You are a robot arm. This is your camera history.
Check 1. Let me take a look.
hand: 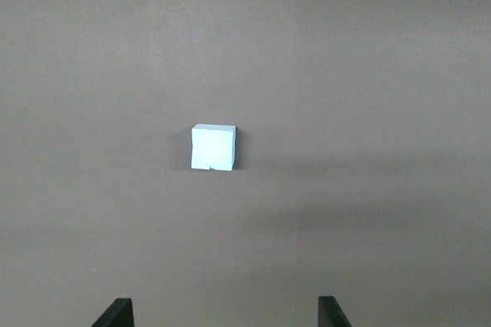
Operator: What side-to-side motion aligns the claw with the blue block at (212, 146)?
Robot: Left by 4.2 centimeters
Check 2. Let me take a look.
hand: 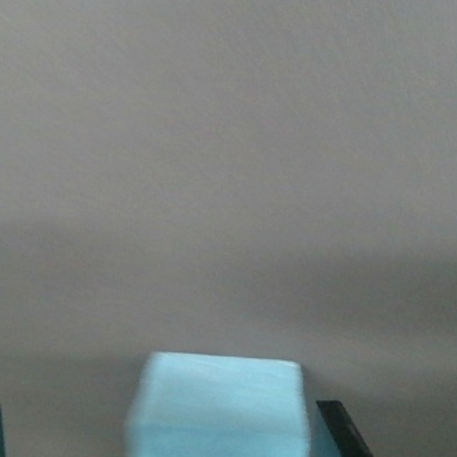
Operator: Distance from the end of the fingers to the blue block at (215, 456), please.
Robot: Around 3.0 centimeters
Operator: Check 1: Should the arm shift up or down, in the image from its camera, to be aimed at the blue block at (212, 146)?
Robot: Up
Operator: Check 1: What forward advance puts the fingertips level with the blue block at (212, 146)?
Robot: Around 31.6 centimeters
